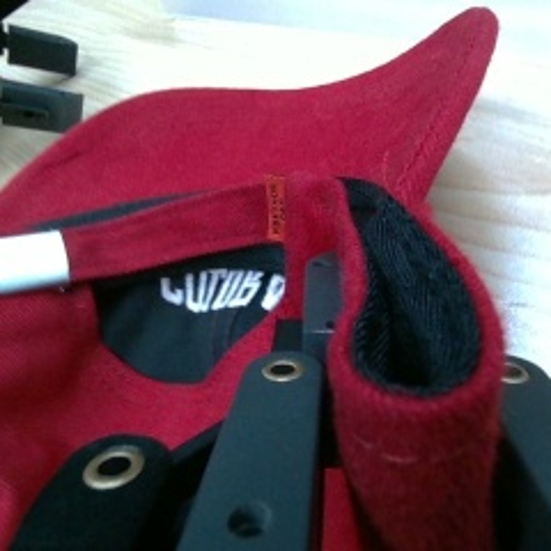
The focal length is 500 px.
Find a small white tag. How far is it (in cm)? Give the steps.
Position in the image: (26, 260)
Edge pixels: (23, 234), (30, 287)
Span in pixels = sqrt((30 - 23)**2 + (287 - 234)**2) = 53 px
Physical span ~ 1.8 cm
Depth = focal length * physical span / span in pixels = 500 * 1.8 / 53 = 17.0 cm
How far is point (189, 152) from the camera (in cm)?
21.8
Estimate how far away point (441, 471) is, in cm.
5.8
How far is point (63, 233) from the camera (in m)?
0.170
